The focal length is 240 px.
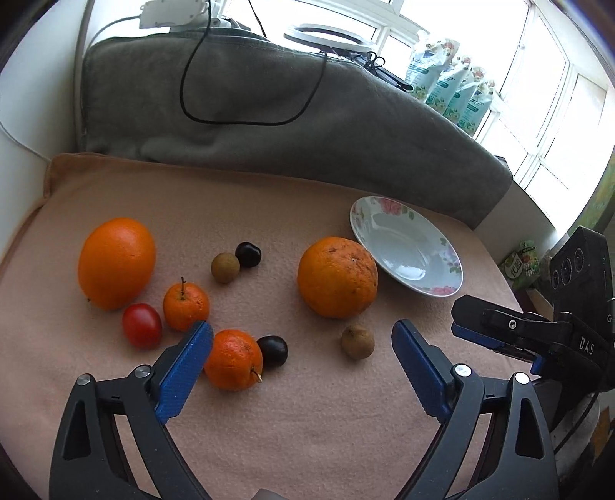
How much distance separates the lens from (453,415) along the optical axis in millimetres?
46

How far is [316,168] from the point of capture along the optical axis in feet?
1.036

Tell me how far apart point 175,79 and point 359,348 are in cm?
35.0

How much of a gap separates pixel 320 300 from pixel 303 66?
26.4 cm

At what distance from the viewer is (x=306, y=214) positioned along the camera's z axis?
0.297m

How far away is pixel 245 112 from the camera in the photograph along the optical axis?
0.801 ft

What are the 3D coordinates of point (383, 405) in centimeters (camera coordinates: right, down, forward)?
(6.5, 12.2, 15.6)

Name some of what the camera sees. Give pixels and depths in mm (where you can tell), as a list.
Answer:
- red tomato [141,326]: 129 mm
- dark cherry [272,350]: 155 mm
- pink blanket [308,415]: 139 mm
- grey blanket [269,135]: 265 mm
- brown longan [358,341]: 174 mm
- black cable [246,122]

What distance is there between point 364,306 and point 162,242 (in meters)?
0.198

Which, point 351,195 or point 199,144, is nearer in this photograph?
point 199,144

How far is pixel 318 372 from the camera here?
16.7cm

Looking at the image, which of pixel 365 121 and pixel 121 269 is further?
pixel 365 121

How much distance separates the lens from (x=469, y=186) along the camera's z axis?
1.251 ft

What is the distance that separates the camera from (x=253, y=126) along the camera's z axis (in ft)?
0.852

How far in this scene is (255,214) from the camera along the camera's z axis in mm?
269

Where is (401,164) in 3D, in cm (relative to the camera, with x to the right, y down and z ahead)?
(15.6, -14.4, 33.3)

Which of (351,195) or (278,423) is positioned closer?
(278,423)

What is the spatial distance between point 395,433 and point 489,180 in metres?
0.497
